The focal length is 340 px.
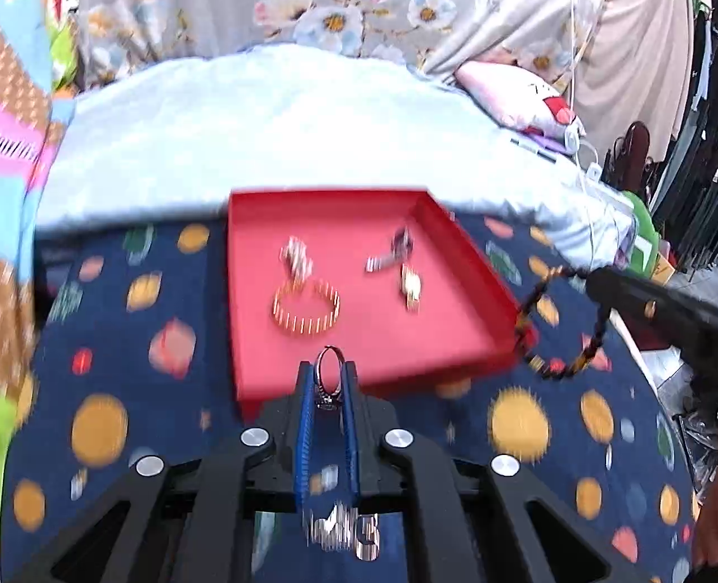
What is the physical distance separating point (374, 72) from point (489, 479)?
110.8 cm

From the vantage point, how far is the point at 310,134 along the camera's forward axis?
0.506 m

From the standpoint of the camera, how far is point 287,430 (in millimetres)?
83

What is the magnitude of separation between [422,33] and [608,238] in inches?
33.67

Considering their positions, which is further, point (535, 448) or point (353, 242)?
point (353, 242)

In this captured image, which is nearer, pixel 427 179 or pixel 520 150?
pixel 427 179

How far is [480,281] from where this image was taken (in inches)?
13.16

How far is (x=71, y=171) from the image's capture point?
332 mm

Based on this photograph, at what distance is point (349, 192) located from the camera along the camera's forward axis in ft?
1.261

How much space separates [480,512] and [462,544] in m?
0.020

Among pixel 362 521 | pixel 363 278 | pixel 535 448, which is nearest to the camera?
pixel 362 521

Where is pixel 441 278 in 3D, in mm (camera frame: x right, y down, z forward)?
(91, -14, 372)

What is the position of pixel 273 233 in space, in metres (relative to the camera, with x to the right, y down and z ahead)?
(-0.095, -0.065, 0.372)

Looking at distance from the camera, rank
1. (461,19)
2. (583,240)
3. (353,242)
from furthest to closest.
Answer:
(461,19) → (583,240) → (353,242)

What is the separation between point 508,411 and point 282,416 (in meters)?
0.242

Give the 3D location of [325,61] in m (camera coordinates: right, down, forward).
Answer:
(-0.087, -0.694, 0.870)

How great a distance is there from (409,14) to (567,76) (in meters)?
0.630

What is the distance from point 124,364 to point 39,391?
90 mm

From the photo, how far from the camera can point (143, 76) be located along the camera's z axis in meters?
0.655

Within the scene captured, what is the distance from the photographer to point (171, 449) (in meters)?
0.195

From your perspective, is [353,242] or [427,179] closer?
[353,242]

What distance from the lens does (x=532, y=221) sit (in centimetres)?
51.9

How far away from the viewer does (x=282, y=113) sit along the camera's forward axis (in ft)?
1.858
